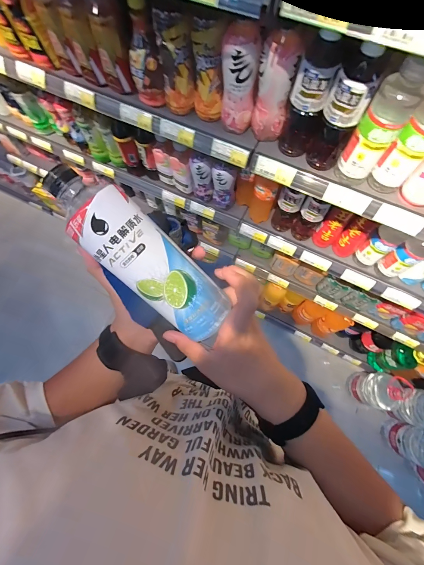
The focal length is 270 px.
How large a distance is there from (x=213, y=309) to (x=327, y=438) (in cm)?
19.9

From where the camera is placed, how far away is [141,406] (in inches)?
11.93

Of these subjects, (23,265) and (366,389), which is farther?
(23,265)

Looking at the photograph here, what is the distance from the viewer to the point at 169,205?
1056 mm

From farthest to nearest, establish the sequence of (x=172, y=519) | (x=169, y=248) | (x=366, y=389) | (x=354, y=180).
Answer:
(x=366, y=389) > (x=354, y=180) > (x=169, y=248) > (x=172, y=519)

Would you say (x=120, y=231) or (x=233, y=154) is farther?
(x=233, y=154)

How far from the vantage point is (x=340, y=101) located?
418 mm

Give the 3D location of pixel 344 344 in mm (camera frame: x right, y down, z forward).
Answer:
(757, 356, 1537)

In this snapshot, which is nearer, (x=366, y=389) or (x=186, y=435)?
(x=186, y=435)

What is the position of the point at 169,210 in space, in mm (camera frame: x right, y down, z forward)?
(-168, -284, 1065)

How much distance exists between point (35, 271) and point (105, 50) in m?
1.580

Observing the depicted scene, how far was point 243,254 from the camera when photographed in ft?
3.637

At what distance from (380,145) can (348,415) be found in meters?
1.405

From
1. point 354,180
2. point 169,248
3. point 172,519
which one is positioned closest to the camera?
point 172,519

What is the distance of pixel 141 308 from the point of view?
0.982ft

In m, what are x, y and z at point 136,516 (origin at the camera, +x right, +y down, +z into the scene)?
(-0.050, 0.156, 0.179)

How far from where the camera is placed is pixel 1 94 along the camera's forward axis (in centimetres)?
92.1

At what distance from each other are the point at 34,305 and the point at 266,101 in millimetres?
1920

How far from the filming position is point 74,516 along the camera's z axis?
0.549 feet

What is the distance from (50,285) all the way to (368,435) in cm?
209.5

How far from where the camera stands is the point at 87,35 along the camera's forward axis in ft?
1.741

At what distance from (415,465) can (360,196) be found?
4.623 ft

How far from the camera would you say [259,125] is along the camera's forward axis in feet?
1.766
